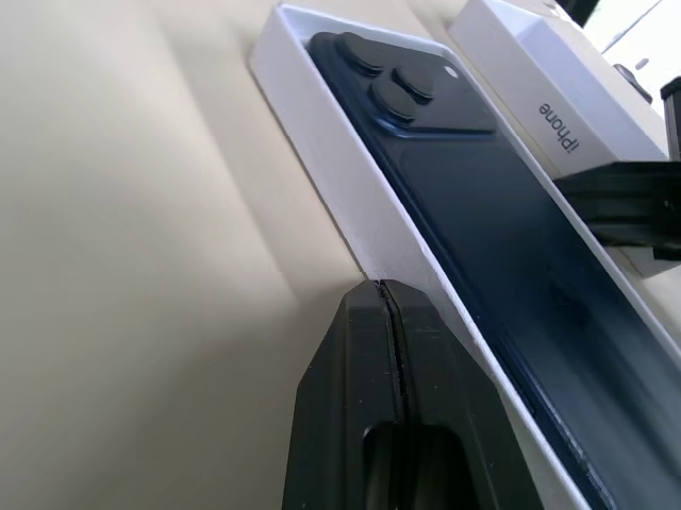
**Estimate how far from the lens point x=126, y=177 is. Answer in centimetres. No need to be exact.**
The depth is 9 centimetres.

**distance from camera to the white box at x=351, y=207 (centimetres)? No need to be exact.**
It's about 10 centimetres away.

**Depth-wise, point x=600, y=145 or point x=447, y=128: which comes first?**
Point x=447, y=128.

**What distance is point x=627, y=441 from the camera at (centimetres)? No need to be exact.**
It's 10 centimetres away.

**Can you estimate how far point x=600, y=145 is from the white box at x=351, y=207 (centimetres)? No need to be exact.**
My estimate is 20 centimetres.

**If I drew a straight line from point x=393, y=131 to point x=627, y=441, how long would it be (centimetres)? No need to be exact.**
I get 9 centimetres.

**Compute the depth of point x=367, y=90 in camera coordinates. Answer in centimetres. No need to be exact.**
Roughly 11 centimetres from the viewpoint.

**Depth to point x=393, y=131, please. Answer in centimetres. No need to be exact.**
Maybe 11 centimetres.

